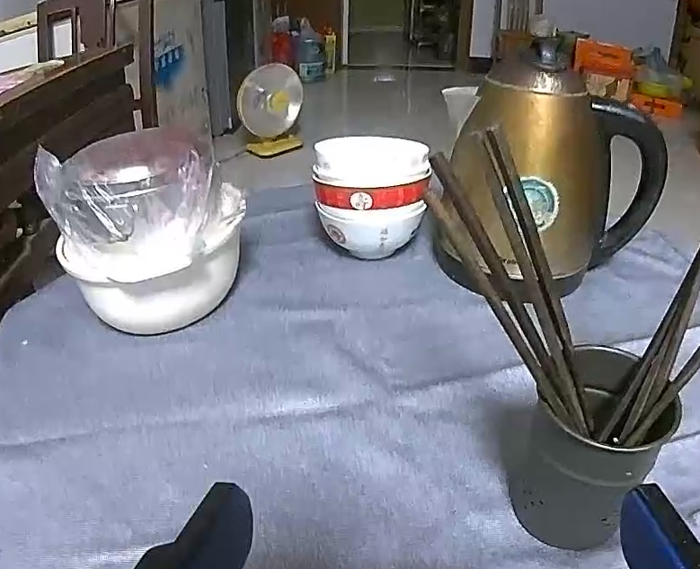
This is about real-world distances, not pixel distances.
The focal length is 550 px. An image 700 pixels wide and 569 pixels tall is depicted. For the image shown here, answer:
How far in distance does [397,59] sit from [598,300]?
14.900 feet

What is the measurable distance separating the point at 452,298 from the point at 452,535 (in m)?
0.250

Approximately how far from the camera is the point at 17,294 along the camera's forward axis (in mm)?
573

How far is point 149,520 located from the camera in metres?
0.316

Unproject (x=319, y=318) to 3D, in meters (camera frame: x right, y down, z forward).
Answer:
(-0.027, 0.030, 0.485)

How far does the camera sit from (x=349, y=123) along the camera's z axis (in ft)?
9.930

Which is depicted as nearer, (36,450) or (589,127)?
(36,450)

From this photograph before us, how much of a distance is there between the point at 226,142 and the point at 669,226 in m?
2.168

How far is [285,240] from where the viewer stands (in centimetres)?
60.8

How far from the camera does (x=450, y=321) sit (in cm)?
47.7

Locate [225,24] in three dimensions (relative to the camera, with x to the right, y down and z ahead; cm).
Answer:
(-66.2, -132.2, 255.4)

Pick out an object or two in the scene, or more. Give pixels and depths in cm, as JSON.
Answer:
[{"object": "dark perforated utensil holder", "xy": [582, 474], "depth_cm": 24.6}, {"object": "bagged jar", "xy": [146, 249], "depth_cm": 41.8}, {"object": "round bench", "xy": [344, 429], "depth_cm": 37.7}, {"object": "brass kettle", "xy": [546, 186], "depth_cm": 44.2}, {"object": "chopsticks", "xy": [524, 258], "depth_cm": 26.3}]

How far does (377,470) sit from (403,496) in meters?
0.027

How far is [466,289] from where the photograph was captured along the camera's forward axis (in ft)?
1.706

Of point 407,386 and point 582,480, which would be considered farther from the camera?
point 407,386

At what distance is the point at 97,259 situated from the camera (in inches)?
16.47

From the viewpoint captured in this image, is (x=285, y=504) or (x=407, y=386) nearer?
(x=285, y=504)

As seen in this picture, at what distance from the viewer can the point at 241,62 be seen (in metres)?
2.957
